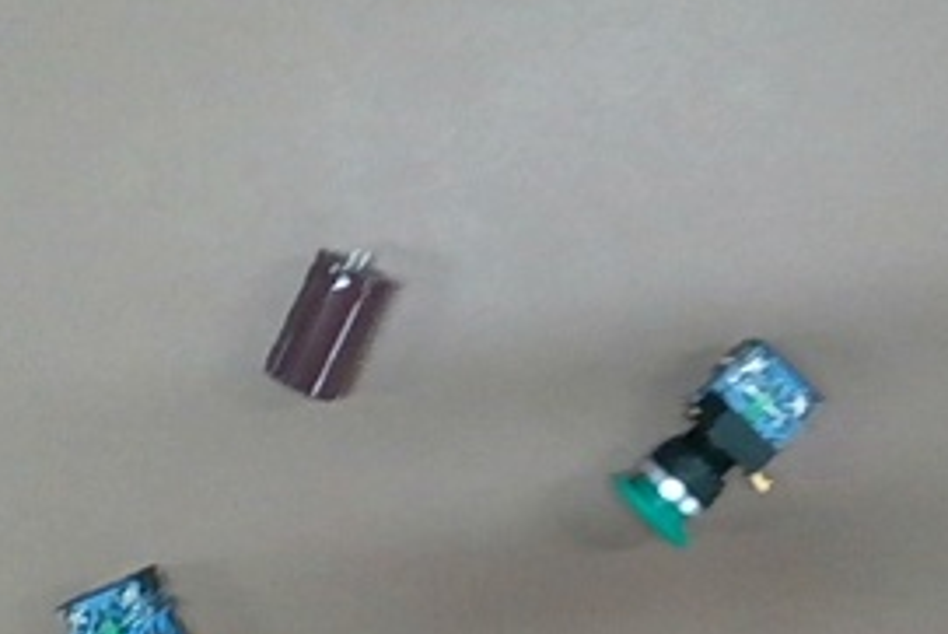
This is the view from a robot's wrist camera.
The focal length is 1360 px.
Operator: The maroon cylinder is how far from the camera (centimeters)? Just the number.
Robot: 49.9
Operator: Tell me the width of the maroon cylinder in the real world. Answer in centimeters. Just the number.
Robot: 3.1
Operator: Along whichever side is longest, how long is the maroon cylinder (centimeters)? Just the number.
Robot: 5.6
